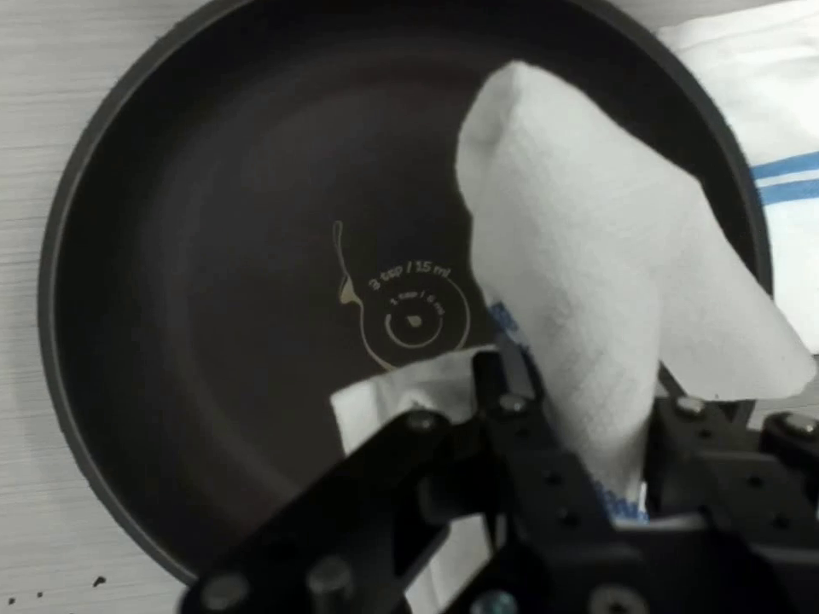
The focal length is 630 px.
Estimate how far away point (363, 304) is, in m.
0.31
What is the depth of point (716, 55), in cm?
29.1
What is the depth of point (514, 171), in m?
0.14
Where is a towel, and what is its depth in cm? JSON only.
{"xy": [573, 230], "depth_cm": 12.9}
